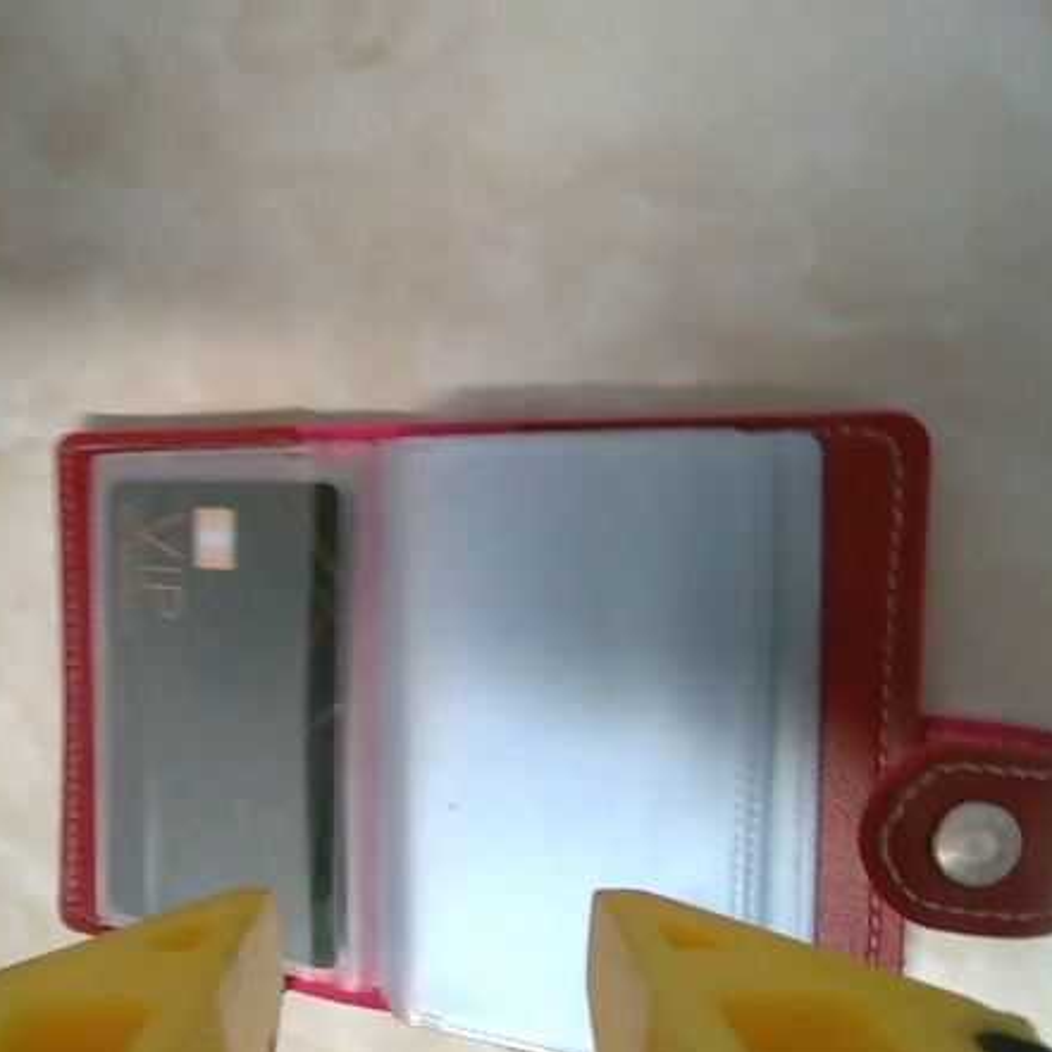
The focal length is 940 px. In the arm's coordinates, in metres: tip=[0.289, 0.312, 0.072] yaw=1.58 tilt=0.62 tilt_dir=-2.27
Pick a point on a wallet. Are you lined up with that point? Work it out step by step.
Wallet: at (421, 678)
Going straight down, the gripper lands at: (597, 801)
Offset right in the image: about -0.030 m
Offset up in the image: about 0.015 m
Image right, in the arm's axes = (cos(yaw), sin(yaw)) = (cos(1.58), sin(1.58)) = (-0.009, 1.000)
Image up, in the arm's axes = (-sin(yaw), cos(yaw)) = (-1.000, -0.009)
Move = offset right * image right + offset up * image up = -0.030 * (-0.009, 1.000) + 0.015 * (-1.000, -0.009) = (-0.015, -0.030) m
New position = tip + move = (0.289, 0.312) + (-0.015, -0.030) = (0.274, 0.282) m
Distance to move = sqrt((-0.015)^2 + (-0.030)^2) = 0.034 m
Lined up (within 0.02 m)? 0.034 >= 0.02, so no
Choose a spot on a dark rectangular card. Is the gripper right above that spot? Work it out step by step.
Dark rectangular card: at (220, 571)
Going straight down, the gripper lands at: (597, 801)
Offset right in the image: about -0.072 m
Offset up in the image: about 0.032 m
Image right, in the arm's axes = (cos(yaw), sin(yaw)) = (cos(1.58), sin(1.58)) = (-0.009, 1.000)
Image up, in the arm's axes = (-sin(yaw), cos(yaw)) = (-1.000, -0.009)
Move = offset right * image right + offset up * image up = -0.072 * (-0.009, 1.000) + 0.032 * (-1.000, -0.009) = (-0.031, -0.072) m
New position = tip + move = (0.289, 0.312) + (-0.031, -0.072) = (0.258, 0.240) m
Distance to move = sqrt((-0.031)^2 + (-0.072)^2) = 0.078 m
Lined up (within 0.02 m)? 0.078 >= 0.02, so no
